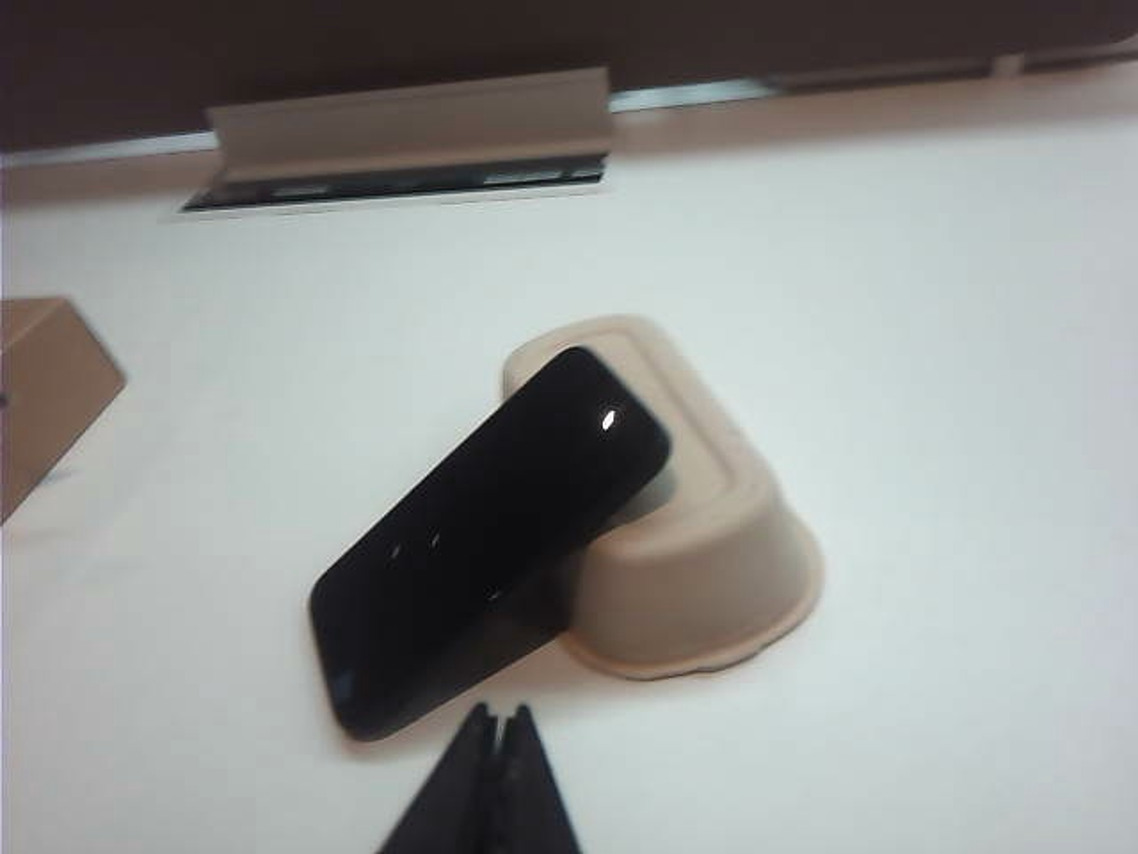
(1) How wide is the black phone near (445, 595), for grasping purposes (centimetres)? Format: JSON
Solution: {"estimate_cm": 8.3}
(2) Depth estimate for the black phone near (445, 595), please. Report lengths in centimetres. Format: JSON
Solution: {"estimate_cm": 30.2}
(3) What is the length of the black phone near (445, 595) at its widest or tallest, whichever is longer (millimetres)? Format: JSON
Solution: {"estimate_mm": 161}
